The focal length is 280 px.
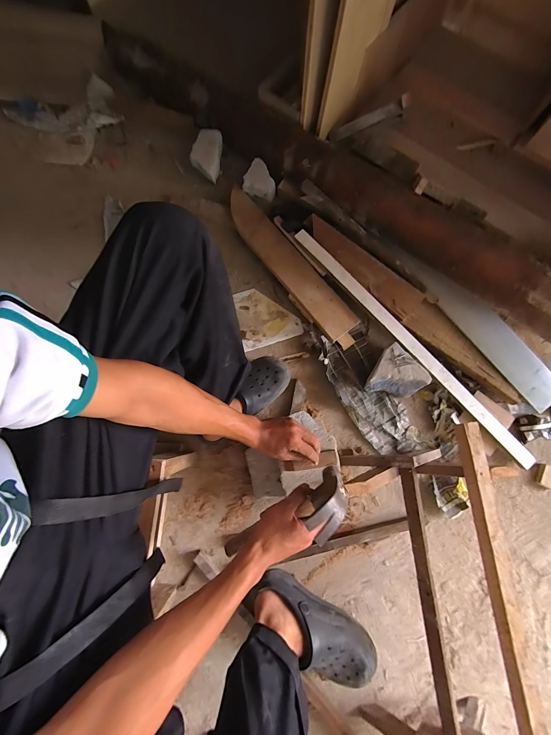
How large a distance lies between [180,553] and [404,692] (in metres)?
0.57

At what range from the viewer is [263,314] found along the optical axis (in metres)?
0.81

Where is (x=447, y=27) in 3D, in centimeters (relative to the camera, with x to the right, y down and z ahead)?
(62.8, -124.0, 103.5)

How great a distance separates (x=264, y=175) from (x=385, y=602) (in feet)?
3.79

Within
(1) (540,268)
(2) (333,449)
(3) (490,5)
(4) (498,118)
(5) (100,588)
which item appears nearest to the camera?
(5) (100,588)

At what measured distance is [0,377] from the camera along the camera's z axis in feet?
0.69

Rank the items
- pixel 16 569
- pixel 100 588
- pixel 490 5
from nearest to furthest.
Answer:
pixel 16 569 < pixel 100 588 < pixel 490 5

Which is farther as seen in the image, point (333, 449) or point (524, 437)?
point (524, 437)

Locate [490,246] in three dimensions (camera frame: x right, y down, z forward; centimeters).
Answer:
(50.0, -28.0, 66.0)

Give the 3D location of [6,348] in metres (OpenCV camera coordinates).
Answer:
(-0.198, -0.014, 0.209)

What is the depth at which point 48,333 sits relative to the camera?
236 mm

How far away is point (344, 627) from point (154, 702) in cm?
44.1

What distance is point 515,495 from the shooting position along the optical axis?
2.311 feet

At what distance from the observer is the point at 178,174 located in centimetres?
89.8

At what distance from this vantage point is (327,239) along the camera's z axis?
0.79 meters

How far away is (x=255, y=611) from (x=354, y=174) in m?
1.06

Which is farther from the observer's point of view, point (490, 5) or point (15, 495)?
point (490, 5)

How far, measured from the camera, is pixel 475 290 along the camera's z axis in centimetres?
70.5

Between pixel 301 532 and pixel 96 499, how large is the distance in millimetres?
266

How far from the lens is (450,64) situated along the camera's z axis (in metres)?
1.12

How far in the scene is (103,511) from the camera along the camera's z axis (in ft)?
1.12

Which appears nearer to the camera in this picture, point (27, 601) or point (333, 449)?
point (27, 601)

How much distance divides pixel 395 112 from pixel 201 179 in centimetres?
59.1
